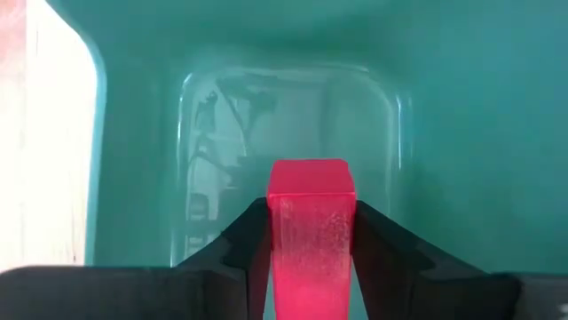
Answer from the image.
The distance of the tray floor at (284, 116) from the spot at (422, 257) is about 10.2 cm.
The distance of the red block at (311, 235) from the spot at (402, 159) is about 8.4 cm.
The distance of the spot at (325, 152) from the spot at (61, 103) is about 13.2 cm.
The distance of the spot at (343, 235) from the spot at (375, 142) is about 7.6 cm.
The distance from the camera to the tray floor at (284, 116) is 14.9 cm.
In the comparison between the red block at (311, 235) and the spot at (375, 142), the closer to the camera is the red block at (311, 235).
